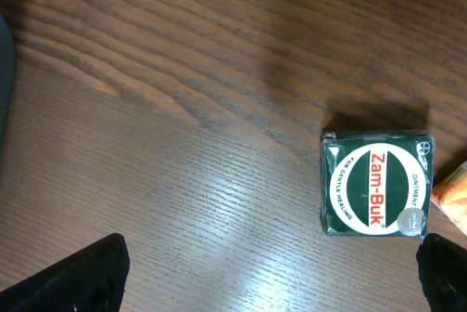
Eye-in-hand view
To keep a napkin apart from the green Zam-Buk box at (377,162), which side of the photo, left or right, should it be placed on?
left

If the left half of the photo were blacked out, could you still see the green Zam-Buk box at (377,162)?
yes

